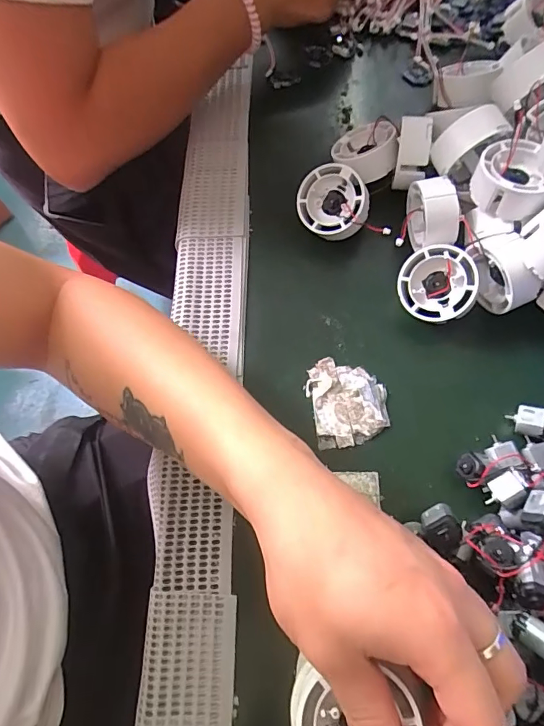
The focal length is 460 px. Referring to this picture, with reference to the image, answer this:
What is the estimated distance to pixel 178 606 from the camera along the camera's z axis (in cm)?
29.8

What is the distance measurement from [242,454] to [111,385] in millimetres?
103

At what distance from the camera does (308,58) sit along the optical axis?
0.46 meters

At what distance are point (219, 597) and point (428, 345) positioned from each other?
23.5cm

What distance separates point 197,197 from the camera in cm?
41.2

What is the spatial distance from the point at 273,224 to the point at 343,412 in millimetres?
181

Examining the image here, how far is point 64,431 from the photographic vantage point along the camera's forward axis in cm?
45.6

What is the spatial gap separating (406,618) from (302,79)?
472 mm

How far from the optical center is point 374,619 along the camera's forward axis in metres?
0.18

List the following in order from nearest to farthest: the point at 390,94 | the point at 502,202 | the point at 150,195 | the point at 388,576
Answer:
1. the point at 388,576
2. the point at 502,202
3. the point at 390,94
4. the point at 150,195

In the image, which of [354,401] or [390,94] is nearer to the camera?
[354,401]

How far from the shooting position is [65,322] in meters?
0.30

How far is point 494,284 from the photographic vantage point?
0.34 m

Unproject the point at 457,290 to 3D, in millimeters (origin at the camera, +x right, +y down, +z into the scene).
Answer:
(134, -52, 331)

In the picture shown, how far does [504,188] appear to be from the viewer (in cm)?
30.3

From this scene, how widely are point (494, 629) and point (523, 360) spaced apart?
0.20m

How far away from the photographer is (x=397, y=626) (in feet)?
0.58

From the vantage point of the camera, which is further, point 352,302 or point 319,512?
point 352,302

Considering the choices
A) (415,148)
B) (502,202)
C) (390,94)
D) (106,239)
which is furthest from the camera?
(106,239)

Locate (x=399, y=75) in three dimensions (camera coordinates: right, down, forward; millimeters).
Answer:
(124, -279, 445)

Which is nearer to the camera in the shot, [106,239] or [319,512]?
[319,512]

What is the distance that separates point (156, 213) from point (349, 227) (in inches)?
12.23

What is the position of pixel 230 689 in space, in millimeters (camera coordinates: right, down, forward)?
(-25, 202, 283)
